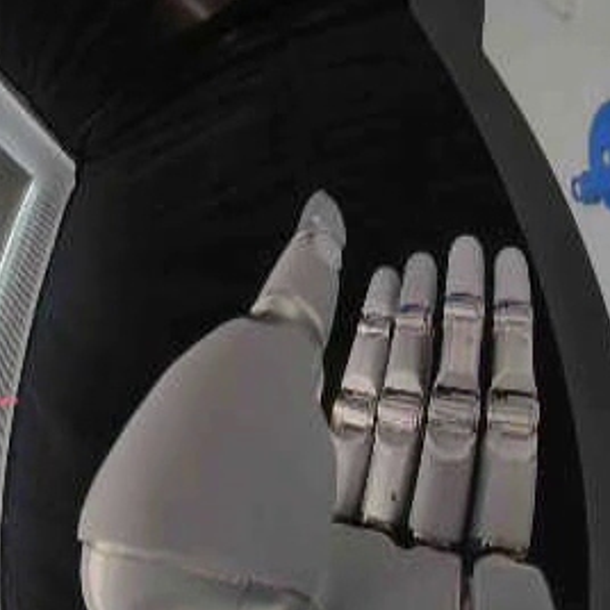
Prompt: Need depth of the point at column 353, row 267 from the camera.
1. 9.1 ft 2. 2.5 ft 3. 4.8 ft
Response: 2. 2.5 ft

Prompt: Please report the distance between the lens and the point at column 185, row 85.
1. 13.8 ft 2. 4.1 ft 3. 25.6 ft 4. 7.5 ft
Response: 2. 4.1 ft

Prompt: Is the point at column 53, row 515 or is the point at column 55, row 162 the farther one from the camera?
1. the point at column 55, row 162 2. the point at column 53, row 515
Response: 1. the point at column 55, row 162

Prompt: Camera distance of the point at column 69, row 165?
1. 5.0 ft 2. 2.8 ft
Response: 1. 5.0 ft

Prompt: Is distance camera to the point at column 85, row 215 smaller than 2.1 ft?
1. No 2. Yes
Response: 1. No

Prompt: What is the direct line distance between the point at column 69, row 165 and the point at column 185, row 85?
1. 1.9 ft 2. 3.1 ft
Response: 2. 3.1 ft

